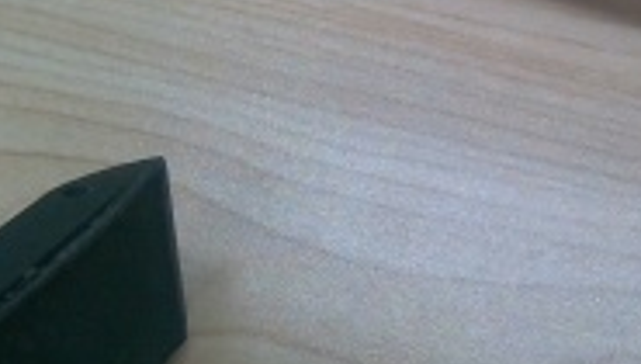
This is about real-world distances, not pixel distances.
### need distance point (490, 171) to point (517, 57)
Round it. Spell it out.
three centimetres

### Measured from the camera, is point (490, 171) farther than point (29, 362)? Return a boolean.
true

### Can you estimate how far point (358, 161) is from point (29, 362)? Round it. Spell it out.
eight centimetres

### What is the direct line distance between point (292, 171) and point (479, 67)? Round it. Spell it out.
four centimetres

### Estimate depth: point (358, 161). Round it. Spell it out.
fifteen centimetres

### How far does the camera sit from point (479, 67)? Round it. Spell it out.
fifteen centimetres

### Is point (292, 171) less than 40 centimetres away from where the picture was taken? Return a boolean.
true

